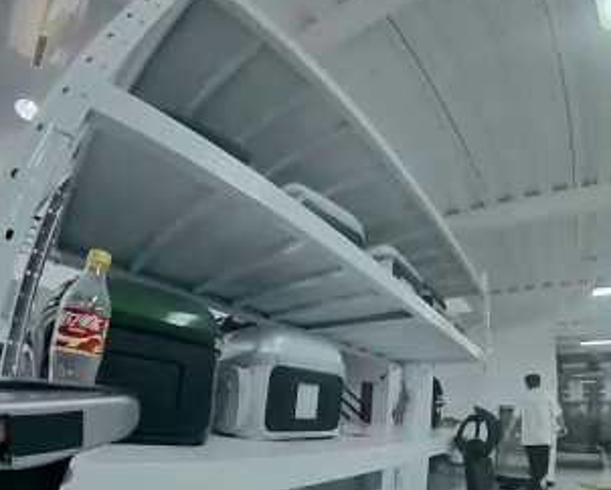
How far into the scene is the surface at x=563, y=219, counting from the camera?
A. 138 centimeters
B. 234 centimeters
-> B. 234 centimeters
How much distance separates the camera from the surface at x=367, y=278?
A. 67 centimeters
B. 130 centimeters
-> A. 67 centimeters
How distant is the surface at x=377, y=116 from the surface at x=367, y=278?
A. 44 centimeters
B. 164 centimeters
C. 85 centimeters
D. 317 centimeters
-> B. 164 centimeters
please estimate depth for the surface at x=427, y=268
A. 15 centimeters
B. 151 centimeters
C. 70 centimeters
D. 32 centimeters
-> B. 151 centimeters
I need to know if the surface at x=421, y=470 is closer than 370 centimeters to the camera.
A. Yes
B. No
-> A. Yes
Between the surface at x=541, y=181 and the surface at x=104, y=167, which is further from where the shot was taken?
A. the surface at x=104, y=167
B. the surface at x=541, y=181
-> B. the surface at x=541, y=181
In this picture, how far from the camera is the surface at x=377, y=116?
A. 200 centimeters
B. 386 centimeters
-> A. 200 centimeters
